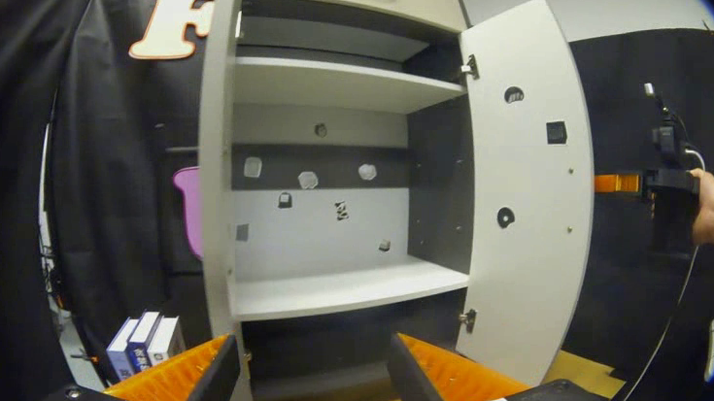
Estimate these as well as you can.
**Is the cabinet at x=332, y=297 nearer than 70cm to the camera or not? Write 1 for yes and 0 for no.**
1

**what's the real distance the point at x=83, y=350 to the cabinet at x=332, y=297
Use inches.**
approx. 27.6in

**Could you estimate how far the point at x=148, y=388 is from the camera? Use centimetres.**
approx. 7.1cm

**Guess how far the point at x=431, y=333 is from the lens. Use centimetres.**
approx. 68.3cm

